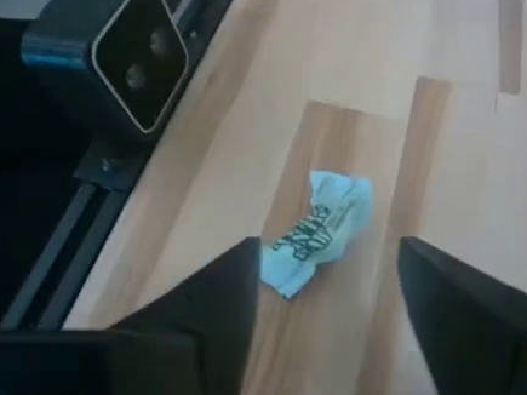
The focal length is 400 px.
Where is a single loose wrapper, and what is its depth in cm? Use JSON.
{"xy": [316, 235], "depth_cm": 13.0}
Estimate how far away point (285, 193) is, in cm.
15.2
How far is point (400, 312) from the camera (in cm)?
13.0
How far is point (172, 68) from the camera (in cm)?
15.7
